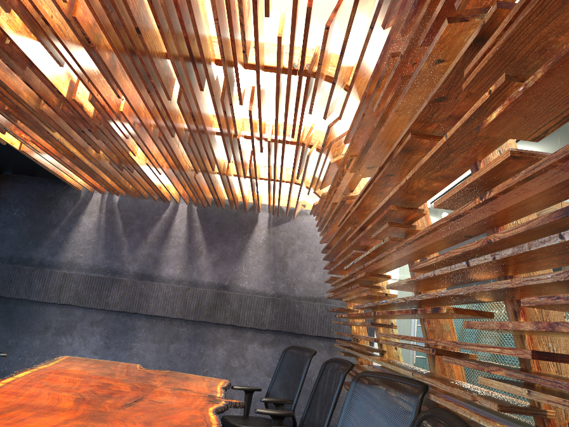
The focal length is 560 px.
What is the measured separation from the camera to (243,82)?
3.96m

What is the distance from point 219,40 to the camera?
3.12 meters

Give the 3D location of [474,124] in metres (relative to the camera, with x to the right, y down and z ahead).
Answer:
(0.66, -0.30, 1.89)

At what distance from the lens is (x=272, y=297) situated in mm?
8414

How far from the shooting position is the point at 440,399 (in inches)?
108

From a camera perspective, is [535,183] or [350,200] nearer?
[535,183]

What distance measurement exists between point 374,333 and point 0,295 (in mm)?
5384

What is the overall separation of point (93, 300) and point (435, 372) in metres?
6.08

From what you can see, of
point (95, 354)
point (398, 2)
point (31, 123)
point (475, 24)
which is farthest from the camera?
point (95, 354)

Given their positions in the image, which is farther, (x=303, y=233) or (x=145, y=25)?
(x=303, y=233)

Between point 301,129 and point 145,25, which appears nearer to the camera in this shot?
point 145,25

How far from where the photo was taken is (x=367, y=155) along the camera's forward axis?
3556 millimetres

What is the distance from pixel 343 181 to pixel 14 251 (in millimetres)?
5762

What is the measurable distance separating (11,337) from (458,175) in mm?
7573

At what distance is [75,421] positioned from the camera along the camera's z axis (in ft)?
10.1

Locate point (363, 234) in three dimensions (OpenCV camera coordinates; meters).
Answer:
(0.57, 0.15, 4.04)

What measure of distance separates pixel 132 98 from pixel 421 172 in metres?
2.69

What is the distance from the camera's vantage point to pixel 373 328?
330 inches

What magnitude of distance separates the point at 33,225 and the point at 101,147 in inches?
130

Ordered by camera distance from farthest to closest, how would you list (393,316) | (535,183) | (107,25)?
(393,316), (107,25), (535,183)

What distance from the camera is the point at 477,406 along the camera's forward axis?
101 inches

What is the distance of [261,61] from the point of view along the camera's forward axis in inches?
137

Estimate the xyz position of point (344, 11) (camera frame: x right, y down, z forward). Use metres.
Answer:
(0.43, -1.43, 3.80)
